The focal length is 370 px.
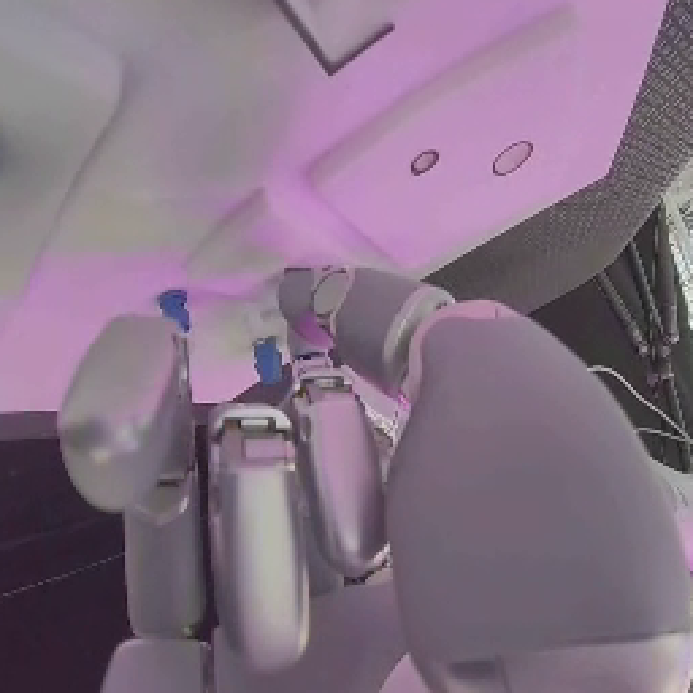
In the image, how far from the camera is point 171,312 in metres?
0.164

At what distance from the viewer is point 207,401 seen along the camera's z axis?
0.337 meters

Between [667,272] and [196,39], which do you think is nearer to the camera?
[196,39]

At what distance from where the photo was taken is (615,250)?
16.31 inches

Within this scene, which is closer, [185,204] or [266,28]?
[266,28]

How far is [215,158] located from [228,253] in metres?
0.040

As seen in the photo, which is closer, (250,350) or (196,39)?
(196,39)

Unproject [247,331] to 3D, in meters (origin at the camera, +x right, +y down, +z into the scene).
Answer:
(-0.066, -0.008, 0.241)

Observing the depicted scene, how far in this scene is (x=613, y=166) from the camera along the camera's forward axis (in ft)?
0.684

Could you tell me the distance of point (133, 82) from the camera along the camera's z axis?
81 millimetres

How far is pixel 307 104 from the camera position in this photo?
0.110m

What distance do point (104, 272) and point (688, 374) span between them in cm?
135.5

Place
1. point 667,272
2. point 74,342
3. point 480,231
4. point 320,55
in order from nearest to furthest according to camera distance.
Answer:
1. point 320,55
2. point 74,342
3. point 480,231
4. point 667,272

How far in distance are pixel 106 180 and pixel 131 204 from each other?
14mm

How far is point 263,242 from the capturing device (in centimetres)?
15.3

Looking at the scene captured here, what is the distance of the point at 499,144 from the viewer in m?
0.143

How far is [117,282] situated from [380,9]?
0.137 meters

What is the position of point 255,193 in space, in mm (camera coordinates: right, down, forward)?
(-36, -48, 137)

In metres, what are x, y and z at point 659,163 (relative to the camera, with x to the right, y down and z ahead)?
(0.251, -0.126, 0.213)

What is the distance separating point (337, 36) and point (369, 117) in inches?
1.86

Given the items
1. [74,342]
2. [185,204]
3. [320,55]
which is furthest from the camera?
[74,342]

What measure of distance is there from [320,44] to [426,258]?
0.553 ft

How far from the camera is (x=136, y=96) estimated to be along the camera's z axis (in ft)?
0.279
